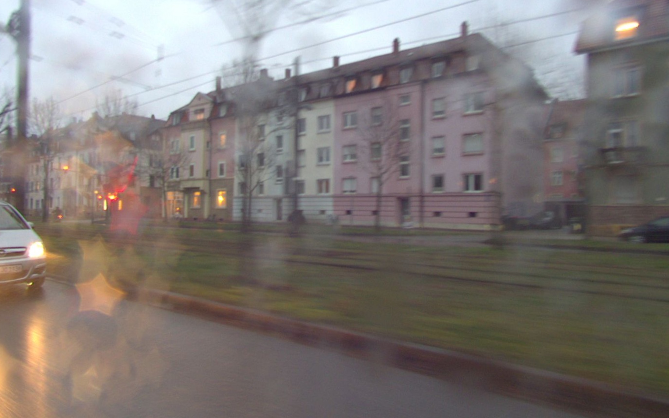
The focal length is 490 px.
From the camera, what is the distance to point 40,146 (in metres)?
39.4

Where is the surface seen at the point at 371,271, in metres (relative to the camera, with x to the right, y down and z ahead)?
(0.75, 1.24, 10.13)

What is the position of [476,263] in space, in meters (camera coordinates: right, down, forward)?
(3.37, 1.26, 11.92)

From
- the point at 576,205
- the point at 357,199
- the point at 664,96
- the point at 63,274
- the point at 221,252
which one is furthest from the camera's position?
the point at 576,205

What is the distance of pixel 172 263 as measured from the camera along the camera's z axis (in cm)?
1107

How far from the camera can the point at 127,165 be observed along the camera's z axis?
76732mm

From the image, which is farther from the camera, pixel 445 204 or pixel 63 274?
pixel 445 204

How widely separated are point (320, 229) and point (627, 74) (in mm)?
24211

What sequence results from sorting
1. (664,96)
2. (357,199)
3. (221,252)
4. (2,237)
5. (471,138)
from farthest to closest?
(357,199) > (471,138) > (664,96) > (221,252) > (2,237)

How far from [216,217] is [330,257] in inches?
1843

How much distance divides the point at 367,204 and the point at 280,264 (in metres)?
34.4

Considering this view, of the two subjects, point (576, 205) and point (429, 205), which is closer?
point (429, 205)

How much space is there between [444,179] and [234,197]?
80.1ft

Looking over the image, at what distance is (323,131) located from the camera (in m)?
48.1

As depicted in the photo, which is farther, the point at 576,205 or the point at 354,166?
the point at 576,205

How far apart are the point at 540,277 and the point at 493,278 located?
0.93 meters

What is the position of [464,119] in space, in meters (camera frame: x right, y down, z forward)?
(10.26, -6.90, 39.11)

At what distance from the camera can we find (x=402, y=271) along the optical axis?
10.2 metres

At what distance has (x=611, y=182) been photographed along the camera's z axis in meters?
33.1

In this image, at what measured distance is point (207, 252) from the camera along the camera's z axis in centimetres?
1441

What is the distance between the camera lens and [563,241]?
86.7 ft

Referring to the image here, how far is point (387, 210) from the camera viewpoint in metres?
43.1

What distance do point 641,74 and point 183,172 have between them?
48268mm
